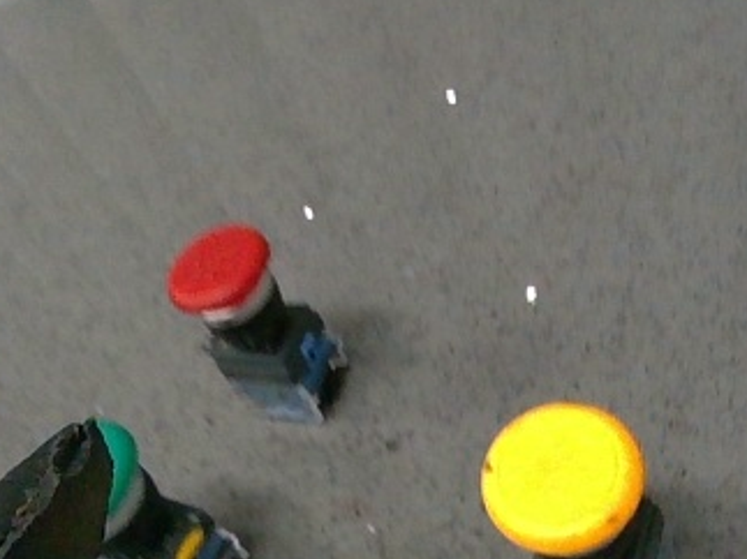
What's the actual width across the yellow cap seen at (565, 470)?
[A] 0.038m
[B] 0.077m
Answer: [A]
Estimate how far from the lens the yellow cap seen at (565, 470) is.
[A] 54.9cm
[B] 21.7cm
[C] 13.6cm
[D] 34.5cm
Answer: [B]
